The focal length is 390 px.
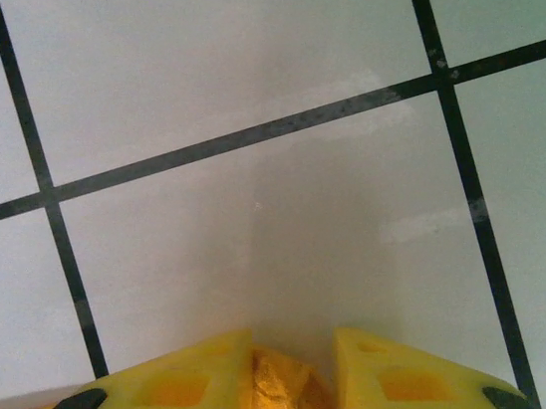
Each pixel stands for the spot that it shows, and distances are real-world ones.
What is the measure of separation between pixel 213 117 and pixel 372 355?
0.063 metres

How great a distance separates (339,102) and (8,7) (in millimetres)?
86

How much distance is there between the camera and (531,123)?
0.287ft

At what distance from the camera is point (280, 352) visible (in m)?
0.096

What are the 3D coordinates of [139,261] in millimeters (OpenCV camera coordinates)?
(-33, 14, 98)

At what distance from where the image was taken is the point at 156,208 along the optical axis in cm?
9.7

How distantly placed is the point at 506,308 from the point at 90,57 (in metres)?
0.117

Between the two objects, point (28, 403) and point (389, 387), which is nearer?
point (389, 387)

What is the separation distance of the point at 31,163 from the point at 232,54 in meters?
0.058

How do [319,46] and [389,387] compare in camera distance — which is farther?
[319,46]

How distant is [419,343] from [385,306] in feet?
0.040

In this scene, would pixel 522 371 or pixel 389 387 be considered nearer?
pixel 389 387

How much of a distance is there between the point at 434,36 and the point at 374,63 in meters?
0.015

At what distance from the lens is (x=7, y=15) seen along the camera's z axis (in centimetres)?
9.9

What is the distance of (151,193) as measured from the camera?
97 mm

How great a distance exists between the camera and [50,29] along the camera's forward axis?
0.323ft

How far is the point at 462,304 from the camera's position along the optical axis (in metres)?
0.091

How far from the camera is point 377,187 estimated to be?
0.092 meters

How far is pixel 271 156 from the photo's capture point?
0.094m

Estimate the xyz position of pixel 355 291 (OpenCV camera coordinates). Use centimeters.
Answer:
(2.0, 2.1, 9.3)

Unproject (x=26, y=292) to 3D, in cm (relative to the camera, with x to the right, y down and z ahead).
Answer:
(-6.3, 2.3, 10.2)
